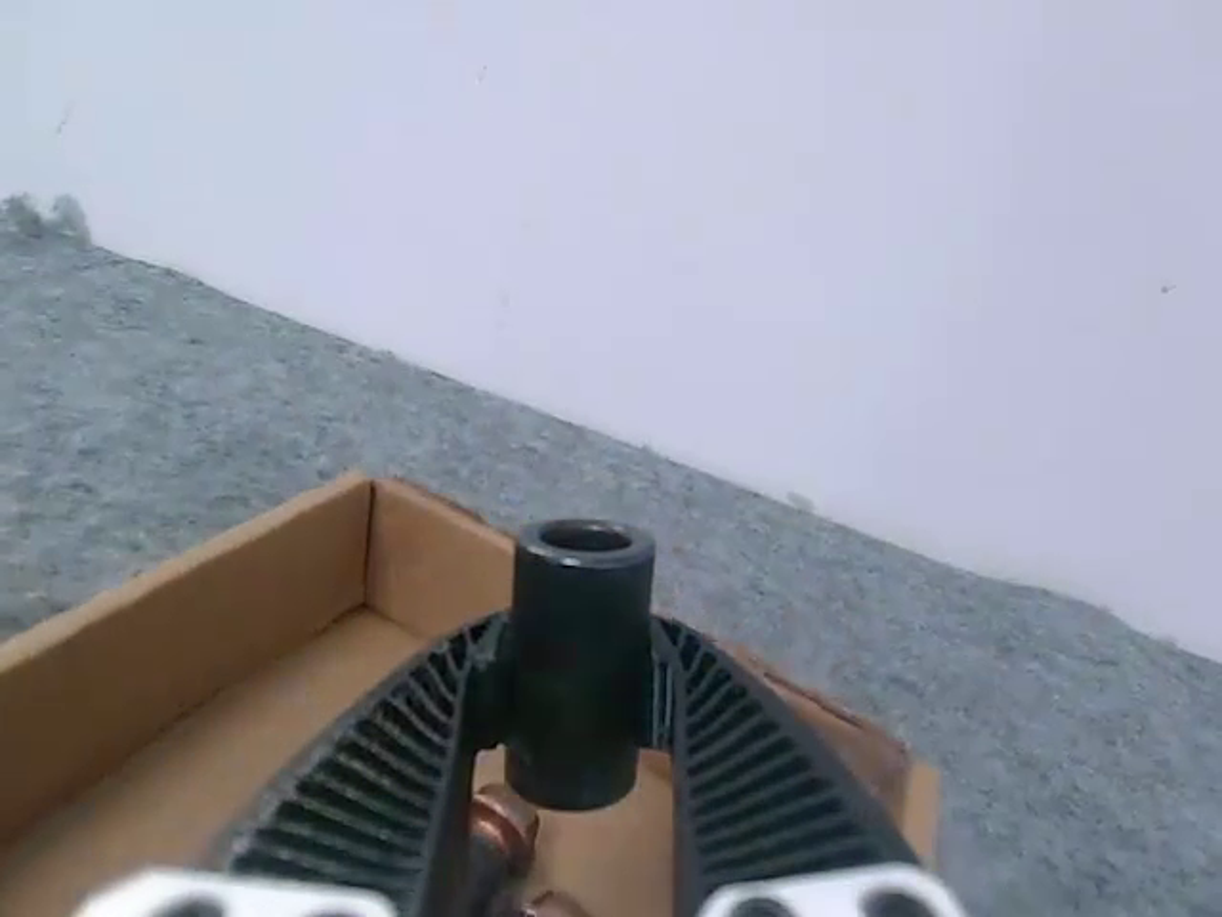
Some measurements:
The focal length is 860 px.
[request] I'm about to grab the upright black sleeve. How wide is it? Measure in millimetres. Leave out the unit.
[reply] 19
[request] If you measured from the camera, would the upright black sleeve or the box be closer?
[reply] upright black sleeve
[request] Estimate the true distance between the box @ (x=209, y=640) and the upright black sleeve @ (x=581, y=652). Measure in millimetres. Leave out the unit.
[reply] 114
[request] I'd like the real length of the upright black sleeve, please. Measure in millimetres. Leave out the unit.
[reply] 38
